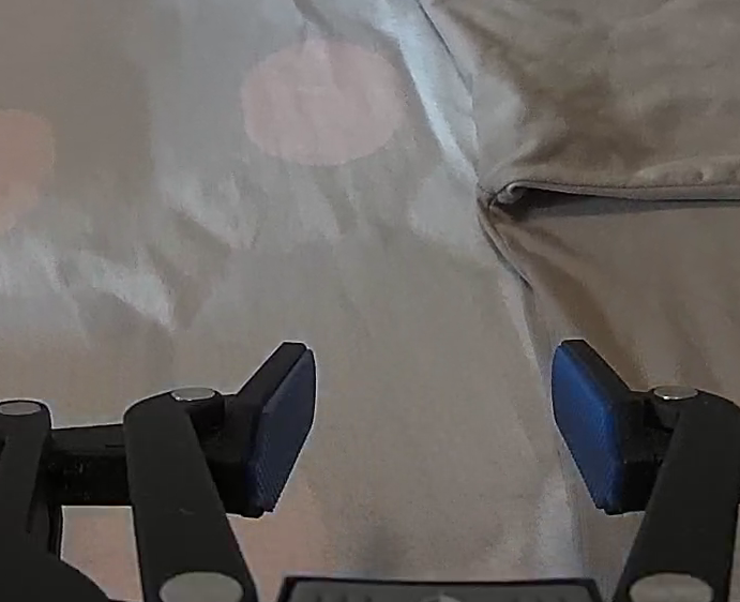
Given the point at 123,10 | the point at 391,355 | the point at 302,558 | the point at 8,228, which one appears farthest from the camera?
the point at 123,10

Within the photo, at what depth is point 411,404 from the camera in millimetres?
254

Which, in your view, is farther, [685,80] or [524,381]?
[685,80]

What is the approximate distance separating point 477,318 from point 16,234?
18.2 centimetres

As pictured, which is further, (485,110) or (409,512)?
(485,110)

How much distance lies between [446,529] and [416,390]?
0.155ft

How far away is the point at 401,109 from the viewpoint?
0.319m

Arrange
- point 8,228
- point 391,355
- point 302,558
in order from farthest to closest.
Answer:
point 8,228, point 391,355, point 302,558

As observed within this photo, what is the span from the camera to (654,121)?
302 mm

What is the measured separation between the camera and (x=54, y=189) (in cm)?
30.8

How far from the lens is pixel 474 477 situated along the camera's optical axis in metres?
0.240

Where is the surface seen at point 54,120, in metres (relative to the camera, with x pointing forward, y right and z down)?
(0.327, -0.141, -0.075)

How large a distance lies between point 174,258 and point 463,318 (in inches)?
4.21

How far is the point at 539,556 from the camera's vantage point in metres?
0.225

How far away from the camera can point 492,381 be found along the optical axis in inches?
10.09

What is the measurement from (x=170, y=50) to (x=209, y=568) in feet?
1.036

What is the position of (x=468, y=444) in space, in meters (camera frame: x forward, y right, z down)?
(0.246, 0.030, 0.045)

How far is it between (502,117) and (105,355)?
17.3 cm

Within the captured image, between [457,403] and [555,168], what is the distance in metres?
0.094

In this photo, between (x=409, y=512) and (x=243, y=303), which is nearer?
(x=409, y=512)

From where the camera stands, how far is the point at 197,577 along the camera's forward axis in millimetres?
69

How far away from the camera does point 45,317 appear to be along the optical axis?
27.7 centimetres

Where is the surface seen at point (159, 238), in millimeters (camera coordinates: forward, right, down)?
(293, -80, -22)
